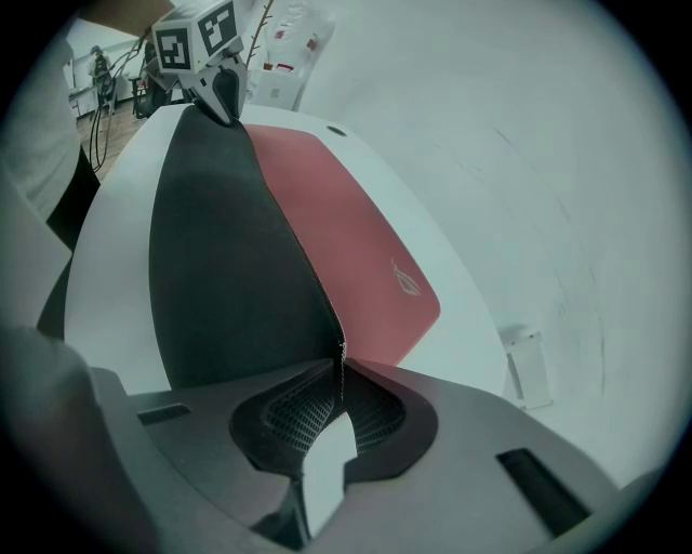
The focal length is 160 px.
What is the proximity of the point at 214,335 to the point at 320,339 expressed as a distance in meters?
0.079

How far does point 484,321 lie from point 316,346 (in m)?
0.381

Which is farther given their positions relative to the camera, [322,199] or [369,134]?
[369,134]

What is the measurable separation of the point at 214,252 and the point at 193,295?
3.9 centimetres

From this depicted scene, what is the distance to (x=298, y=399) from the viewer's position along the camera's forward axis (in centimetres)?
6.8

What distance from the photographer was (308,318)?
120mm

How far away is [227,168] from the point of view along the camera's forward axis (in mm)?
143

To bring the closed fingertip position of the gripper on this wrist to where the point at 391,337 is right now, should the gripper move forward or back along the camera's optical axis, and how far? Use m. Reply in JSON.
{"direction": "forward", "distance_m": 0.043}

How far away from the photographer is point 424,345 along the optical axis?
0.172 metres

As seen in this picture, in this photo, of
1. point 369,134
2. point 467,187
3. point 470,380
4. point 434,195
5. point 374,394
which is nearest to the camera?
point 374,394

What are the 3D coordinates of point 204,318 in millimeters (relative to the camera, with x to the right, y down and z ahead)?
(-103, 31, 97)

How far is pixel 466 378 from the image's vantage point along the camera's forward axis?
18.5 centimetres

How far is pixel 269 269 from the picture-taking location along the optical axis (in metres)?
0.123

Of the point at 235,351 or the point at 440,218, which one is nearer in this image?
the point at 235,351

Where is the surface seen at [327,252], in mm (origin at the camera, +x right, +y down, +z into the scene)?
(-17, -24, 160)

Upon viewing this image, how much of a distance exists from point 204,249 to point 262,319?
0.079 m

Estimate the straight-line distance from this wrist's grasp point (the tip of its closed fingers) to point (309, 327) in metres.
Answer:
0.027

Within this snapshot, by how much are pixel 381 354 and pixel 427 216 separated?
371mm

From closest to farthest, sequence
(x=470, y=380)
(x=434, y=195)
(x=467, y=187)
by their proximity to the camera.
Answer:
(x=470, y=380) < (x=467, y=187) < (x=434, y=195)

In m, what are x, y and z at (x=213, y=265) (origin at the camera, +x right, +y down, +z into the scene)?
(-0.105, -0.009, 0.110)

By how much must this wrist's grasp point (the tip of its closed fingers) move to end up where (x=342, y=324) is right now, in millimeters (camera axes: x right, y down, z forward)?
(5, -14, 26)

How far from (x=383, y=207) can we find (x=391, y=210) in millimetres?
22

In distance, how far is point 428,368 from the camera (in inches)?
6.33

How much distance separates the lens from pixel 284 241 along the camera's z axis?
5.27 inches

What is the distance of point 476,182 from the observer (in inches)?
14.59

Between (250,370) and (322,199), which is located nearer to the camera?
(250,370)

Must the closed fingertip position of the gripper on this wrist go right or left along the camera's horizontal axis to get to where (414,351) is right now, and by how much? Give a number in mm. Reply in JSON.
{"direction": "right", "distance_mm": 84}
